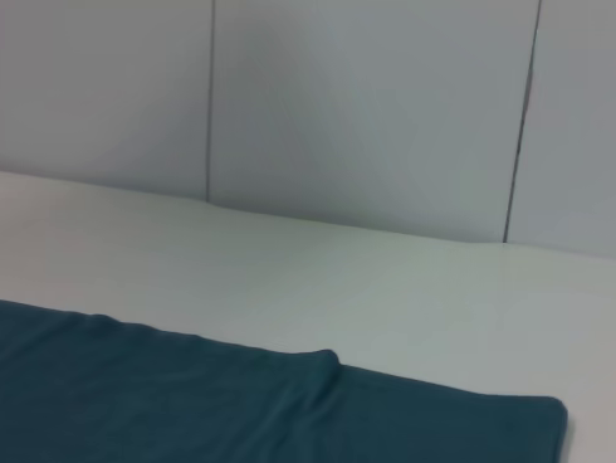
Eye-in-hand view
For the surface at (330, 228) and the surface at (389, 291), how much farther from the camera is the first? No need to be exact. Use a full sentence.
The range offset of the surface at (330, 228) beyond the surface at (389, 291) is 9 in.
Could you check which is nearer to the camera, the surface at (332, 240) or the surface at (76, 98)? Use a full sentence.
The nearer to the camera, of the surface at (332, 240) and the surface at (76, 98), is the surface at (332, 240).
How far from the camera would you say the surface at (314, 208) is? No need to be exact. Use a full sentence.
The z-distance from the camera to the surface at (314, 208) is 38 in.
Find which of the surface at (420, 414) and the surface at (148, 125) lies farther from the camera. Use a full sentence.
Of the surface at (420, 414) and the surface at (148, 125), the more distant from the viewpoint is the surface at (148, 125).
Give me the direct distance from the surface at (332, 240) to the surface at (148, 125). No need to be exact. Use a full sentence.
The surface at (332, 240) and the surface at (148, 125) sit about 12 in from each other.
